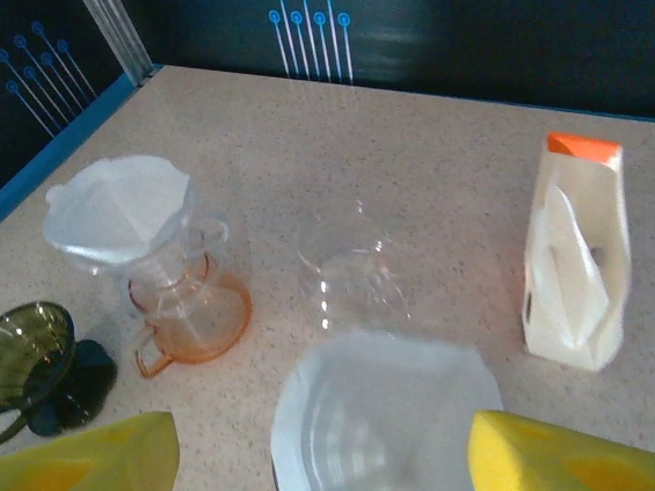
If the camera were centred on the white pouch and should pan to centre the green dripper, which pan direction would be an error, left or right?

right

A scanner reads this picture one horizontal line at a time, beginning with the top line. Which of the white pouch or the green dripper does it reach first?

the white pouch

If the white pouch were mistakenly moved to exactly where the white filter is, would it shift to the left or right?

left

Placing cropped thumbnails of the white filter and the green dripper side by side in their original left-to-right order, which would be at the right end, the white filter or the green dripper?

the white filter

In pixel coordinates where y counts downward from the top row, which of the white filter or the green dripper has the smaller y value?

the white filter

